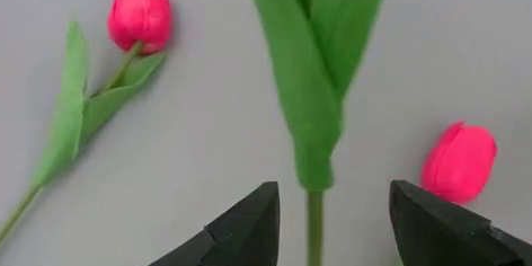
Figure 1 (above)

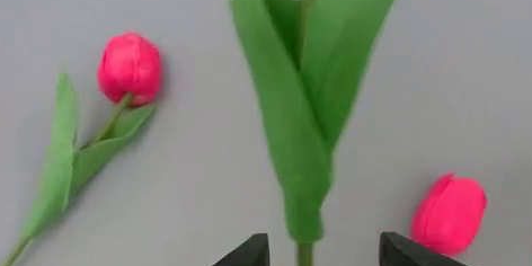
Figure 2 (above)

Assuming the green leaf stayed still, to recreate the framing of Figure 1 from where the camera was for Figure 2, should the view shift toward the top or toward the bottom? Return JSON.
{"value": "toward the bottom"}

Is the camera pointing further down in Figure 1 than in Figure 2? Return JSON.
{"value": "yes"}

